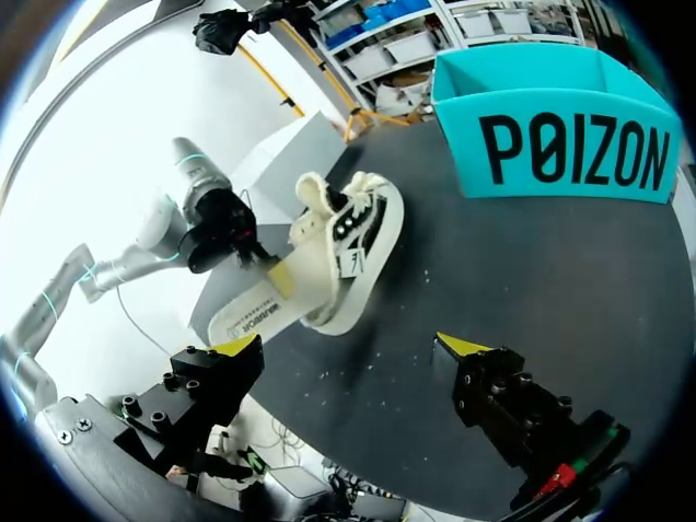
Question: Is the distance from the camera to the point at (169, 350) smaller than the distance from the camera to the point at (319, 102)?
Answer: yes

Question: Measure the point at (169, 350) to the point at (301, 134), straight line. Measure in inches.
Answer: roughly 65.5 inches

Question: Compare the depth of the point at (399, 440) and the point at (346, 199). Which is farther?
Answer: the point at (346, 199)

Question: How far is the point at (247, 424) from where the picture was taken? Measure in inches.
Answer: roughly 46.5 inches

